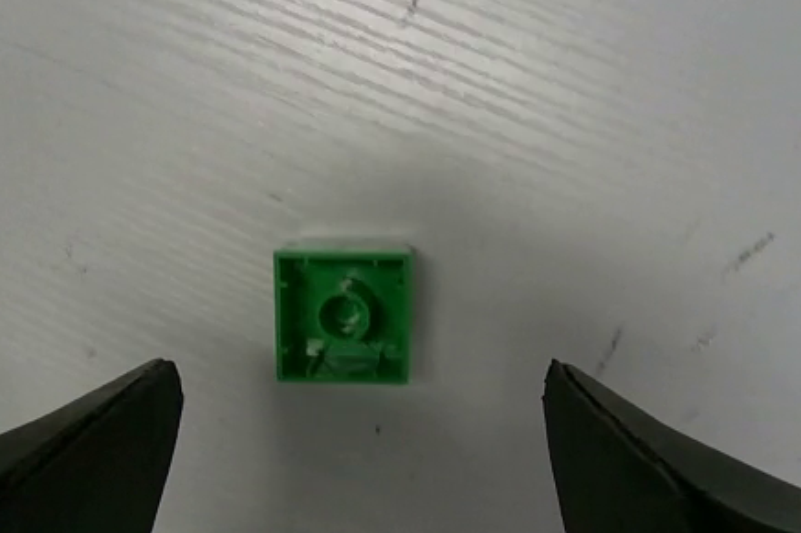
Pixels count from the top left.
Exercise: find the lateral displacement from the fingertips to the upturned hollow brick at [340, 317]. Just about 0.6 cm left.
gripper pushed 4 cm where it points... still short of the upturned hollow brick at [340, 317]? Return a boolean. False
